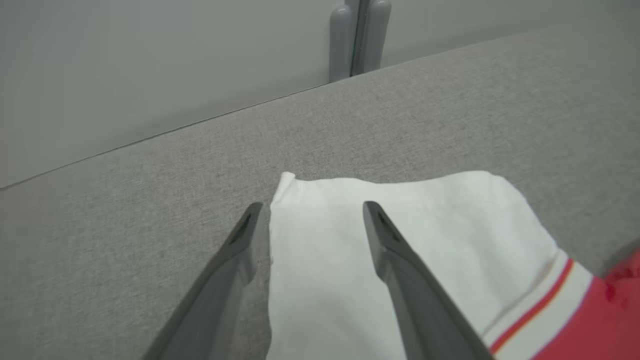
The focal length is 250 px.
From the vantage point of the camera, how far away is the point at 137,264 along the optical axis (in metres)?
0.128

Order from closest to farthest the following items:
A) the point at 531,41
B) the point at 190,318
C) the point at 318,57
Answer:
the point at 190,318, the point at 531,41, the point at 318,57

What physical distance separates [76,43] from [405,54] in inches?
22.65

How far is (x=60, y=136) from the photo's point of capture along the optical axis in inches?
16.61

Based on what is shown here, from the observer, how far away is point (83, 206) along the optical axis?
0.149 m

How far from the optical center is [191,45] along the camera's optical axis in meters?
0.373

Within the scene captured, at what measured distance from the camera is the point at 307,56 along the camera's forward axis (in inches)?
18.22

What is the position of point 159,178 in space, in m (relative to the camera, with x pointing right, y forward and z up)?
(-0.102, 0.154, 0.008)

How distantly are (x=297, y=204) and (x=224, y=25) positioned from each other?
0.371 metres

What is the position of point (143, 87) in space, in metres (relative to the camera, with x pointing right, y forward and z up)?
(-0.299, 0.404, 0.177)

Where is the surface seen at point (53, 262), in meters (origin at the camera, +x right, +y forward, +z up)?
(-0.153, 0.132, -0.041)

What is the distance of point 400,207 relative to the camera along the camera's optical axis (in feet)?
0.430

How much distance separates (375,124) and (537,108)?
0.111m

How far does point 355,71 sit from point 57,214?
1.707ft

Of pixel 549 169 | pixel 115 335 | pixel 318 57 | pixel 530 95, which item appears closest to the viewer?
pixel 115 335

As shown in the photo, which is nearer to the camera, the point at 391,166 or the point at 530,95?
the point at 391,166

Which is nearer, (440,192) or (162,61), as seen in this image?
(440,192)

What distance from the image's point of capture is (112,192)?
0.498 ft

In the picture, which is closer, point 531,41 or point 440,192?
point 440,192

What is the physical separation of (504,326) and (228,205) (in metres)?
0.145

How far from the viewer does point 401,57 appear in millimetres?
535

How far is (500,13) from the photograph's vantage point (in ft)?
1.676

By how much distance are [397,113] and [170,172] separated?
154mm
